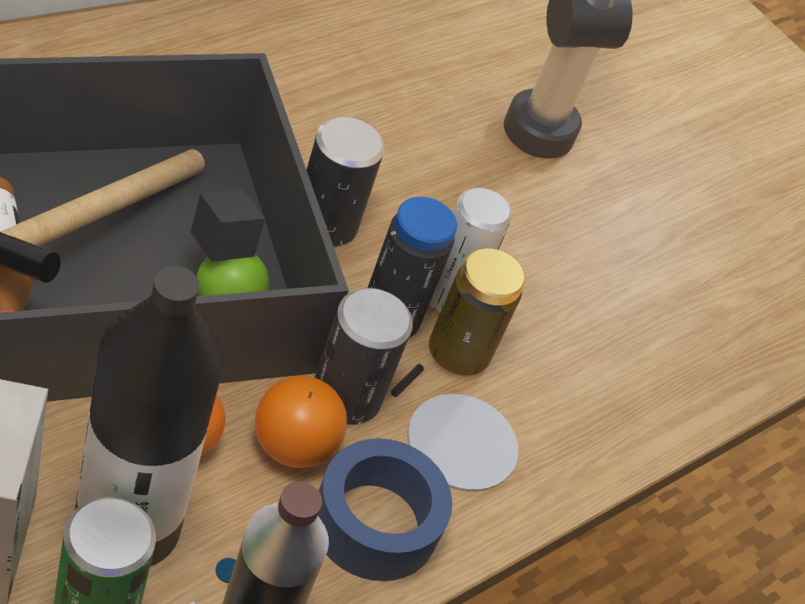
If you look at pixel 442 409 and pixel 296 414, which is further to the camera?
pixel 442 409

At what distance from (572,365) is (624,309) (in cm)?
10.4

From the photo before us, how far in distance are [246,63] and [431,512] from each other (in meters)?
0.486

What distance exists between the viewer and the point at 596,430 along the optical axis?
4.615 ft

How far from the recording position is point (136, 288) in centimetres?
137.5

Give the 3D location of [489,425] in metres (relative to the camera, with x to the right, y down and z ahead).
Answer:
(0.080, 0.114, 1.374)

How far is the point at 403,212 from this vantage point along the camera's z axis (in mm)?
1319

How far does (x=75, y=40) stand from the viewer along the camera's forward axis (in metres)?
1.569

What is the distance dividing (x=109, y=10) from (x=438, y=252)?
529mm

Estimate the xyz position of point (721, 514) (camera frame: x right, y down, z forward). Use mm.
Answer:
(522, 348, 2430)

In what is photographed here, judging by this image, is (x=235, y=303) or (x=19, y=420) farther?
(x=235, y=303)

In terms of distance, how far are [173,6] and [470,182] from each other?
387 millimetres

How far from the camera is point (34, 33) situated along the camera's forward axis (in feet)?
5.118

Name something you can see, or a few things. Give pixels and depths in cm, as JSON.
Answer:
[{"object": "jar", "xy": [415, 254], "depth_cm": 131.7}, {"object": "coin", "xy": [225, 569], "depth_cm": 121.5}]

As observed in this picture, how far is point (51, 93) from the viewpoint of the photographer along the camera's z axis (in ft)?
4.582

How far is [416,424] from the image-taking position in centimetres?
135.4

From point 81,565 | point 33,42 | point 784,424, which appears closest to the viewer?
point 81,565

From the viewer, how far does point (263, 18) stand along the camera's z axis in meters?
1.666
